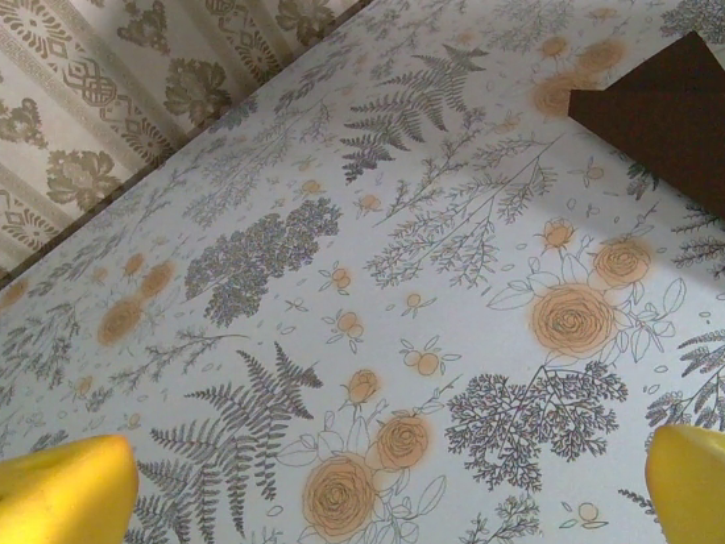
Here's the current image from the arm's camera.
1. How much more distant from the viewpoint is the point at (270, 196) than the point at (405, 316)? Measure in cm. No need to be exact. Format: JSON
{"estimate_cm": 11}
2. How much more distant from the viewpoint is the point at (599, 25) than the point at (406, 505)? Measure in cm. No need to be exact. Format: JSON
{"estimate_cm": 13}
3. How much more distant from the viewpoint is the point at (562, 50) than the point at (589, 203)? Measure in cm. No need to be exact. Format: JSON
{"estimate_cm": 8}
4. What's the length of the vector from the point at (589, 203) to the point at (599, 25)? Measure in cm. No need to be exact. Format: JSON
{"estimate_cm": 17}
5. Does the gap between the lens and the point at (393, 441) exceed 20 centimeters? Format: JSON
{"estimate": true}
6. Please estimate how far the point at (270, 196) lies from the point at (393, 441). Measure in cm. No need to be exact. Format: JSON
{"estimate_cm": 23}
